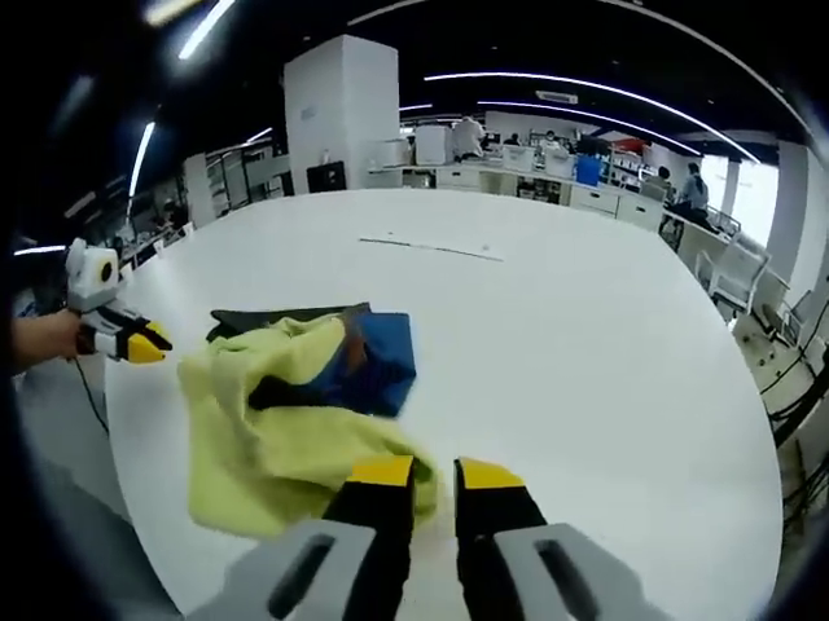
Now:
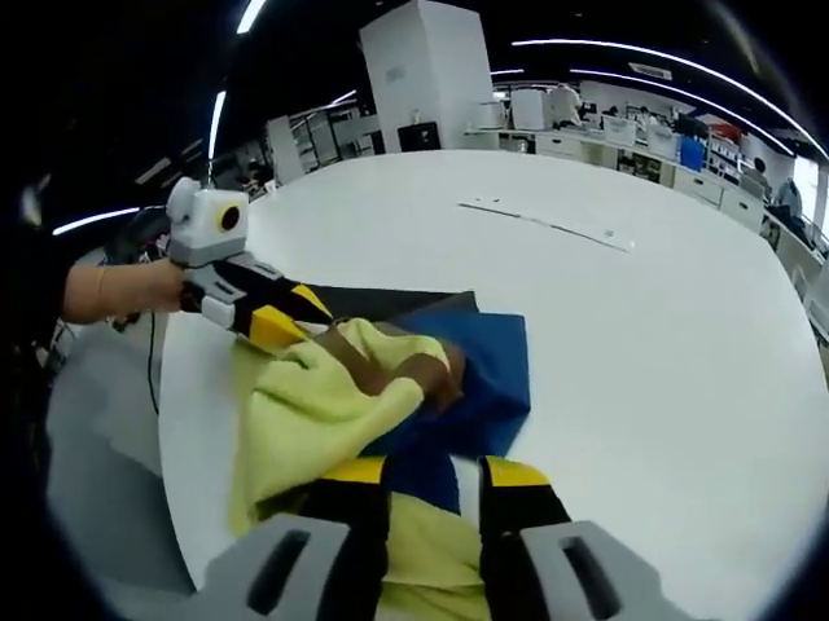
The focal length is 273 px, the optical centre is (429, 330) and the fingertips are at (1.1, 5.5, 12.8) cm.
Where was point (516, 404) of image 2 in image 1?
[404, 370]
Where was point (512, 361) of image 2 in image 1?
[399, 344]
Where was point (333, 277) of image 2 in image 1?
[249, 305]
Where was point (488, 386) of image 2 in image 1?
[381, 359]
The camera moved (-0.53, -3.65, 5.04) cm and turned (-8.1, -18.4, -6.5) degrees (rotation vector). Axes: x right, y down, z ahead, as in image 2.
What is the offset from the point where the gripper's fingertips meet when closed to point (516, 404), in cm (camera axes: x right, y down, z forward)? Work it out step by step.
Match in image 1: (404, 370)
Lens distortion: too large to triangulate
Depth: about 15.8 cm
Right of the camera: about 5.3 cm
Down from the camera: about 4.5 cm
From the fingertips = (right, down, depth) - fingertips = (5.3, 4.5, 15.8) - (1.1, 5.5, 12.8) = (4.2, -1.0, 3.0) cm
Would the fingertips close on that exact spot? no
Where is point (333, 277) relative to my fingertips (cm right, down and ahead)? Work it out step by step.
Match in image 1: (249, 305)
Lens distortion: too large to triangulate
Depth: about 32.2 cm
Right of the camera: about -12.0 cm
Down from the camera: about -6.7 cm
From the fingertips = (right, down, depth) - fingertips = (-12.0, -6.7, 32.2) - (1.1, 5.5, 12.8) = (-13.1, -12.2, 19.4) cm
Would the fingertips close on that exact spot? no
